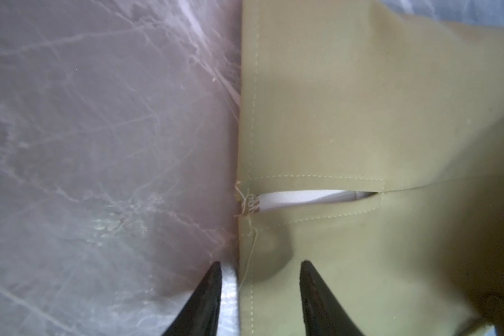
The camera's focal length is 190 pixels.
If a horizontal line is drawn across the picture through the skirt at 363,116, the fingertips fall below it.
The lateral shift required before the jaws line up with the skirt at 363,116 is 6 cm right.
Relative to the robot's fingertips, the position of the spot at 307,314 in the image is lower.
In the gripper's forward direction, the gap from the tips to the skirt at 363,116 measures 4 cm.
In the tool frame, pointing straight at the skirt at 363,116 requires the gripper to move up.
